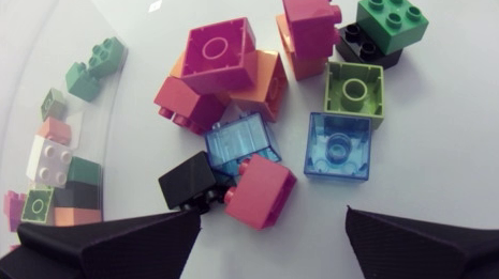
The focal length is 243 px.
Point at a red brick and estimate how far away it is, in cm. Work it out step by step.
Position in the image: (262, 192)
Edge pixels: (242, 222), (273, 161)
Apparent span = √((273 − 242)² + (222 − 161)²) = 68 px
True span ≈ 3.1 cm
Depth = focal length × true span ÷ apparent span = 243 × 3.1 ÷ 68 = 11.1 cm
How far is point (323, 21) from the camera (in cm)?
9.1
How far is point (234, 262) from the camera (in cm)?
13.3
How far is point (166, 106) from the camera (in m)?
0.130
